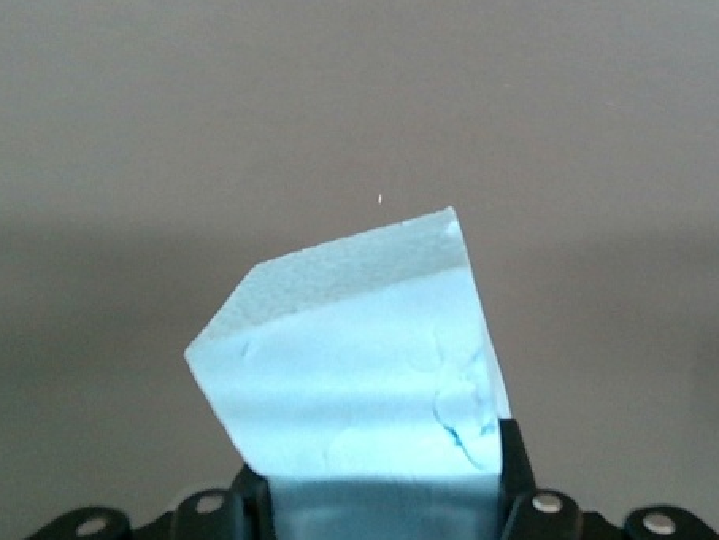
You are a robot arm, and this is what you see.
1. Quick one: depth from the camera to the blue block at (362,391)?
11.6 cm
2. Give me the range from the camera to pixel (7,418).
48.6 cm
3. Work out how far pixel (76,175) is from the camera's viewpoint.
42.2 cm
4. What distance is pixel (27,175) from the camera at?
42.4 cm
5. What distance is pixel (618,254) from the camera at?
41.8 cm
